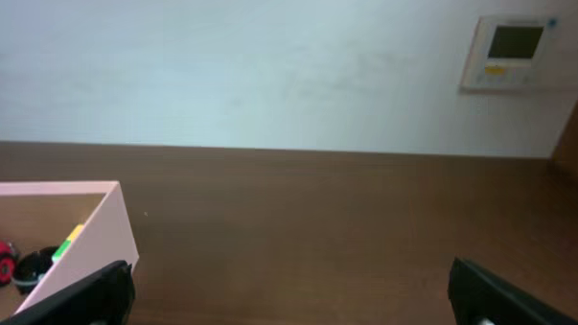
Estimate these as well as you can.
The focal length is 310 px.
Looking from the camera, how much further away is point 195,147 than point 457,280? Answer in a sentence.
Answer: The extra depth of point 195,147 over point 457,280 is 537 mm.
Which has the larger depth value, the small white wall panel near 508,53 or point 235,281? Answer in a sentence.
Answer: Measured from the camera, the farther of the small white wall panel near 508,53 and point 235,281 is the small white wall panel near 508,53.
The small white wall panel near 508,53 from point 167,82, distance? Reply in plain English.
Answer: Straight-line distance, the small white wall panel near 508,53 to point 167,82: 612 mm.
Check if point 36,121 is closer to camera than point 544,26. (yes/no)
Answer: No.
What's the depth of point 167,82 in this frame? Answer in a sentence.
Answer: Point 167,82 lies at roughly 575 mm from the camera.
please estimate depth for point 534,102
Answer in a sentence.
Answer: The distance between the lens and point 534,102 is 587 mm.
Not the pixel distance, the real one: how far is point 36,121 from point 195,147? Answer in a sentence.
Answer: Measured in 3D, the distance from point 36,121 to point 195,147 is 322 mm.
